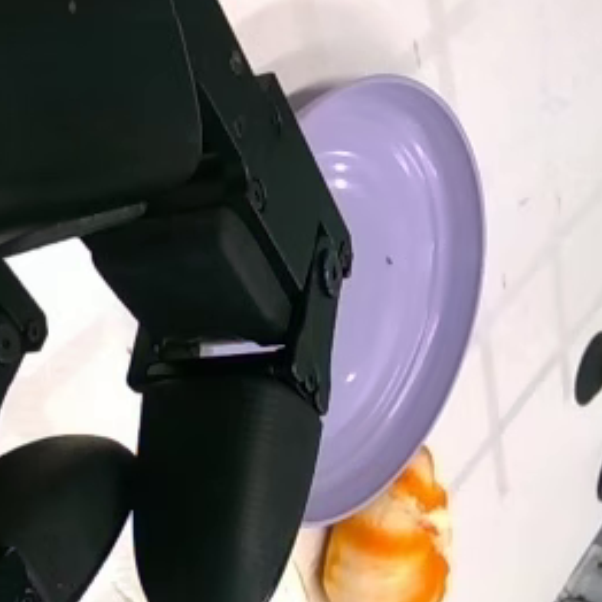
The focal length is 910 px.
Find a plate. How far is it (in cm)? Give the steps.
Position in the image: (403, 256)
Edge pixels: (390, 76), (395, 474)
Span in pixels = sqrt((395 - 390)**2 + (474 - 76)**2) = 398 px
Real span ~ 19.2 cm
Depth = focal length * real span / span in pixels = 910 * 19.2 / 398 = 43.9 cm
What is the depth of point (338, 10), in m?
0.371
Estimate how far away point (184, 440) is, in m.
0.124
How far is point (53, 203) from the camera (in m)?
0.079
